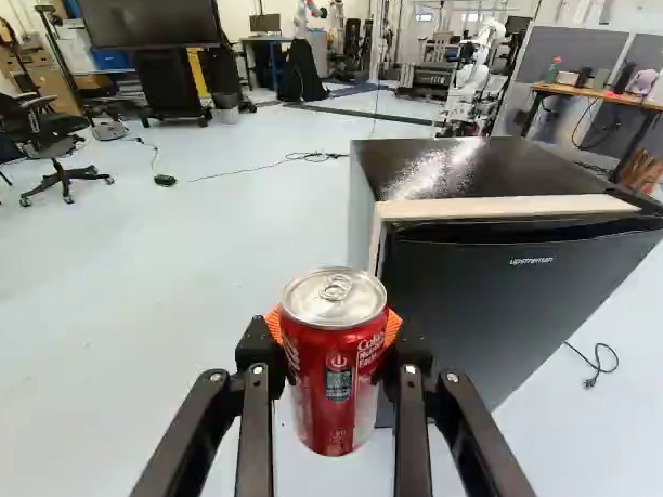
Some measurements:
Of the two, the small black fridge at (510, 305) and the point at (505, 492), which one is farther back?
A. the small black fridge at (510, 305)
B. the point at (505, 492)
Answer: A
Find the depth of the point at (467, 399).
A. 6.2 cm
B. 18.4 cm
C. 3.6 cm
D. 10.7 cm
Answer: D
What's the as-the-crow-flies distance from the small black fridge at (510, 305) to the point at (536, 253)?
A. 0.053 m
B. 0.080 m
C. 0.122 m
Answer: C
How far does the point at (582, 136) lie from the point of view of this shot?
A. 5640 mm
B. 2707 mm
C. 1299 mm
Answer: B
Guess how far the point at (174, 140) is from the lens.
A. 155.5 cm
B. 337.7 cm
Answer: B
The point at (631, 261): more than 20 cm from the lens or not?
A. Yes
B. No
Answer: A
